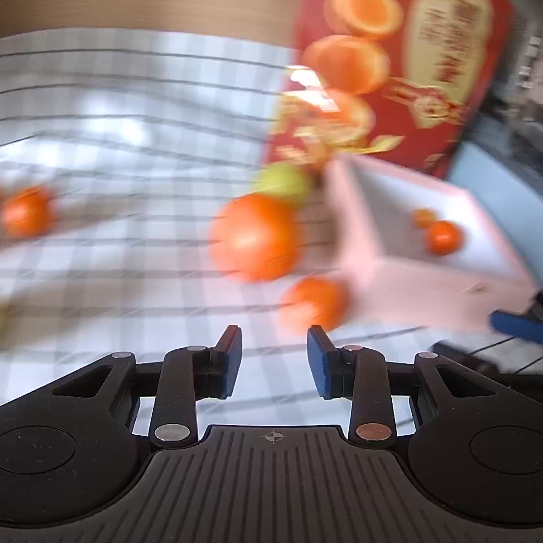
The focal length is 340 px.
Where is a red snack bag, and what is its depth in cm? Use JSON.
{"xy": [400, 63], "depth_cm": 32.7}
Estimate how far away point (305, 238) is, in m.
0.348
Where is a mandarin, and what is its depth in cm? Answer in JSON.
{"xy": [444, 237], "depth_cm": 36.8}
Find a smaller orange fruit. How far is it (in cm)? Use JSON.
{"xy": [425, 217], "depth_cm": 41.4}
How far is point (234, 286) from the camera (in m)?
0.276
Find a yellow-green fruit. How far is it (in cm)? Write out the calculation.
Position in the image: (283, 182)
Endpoints: (257, 173), (312, 188)
Apparent size = √((312 − 257)² + (188 − 173)²) = 57 px
Real size ≈ 5.7 cm
Distance = focal length × real size ÷ apparent size = 340 × 5.7 ÷ 57 = 34.0 cm
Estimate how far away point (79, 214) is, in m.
0.295
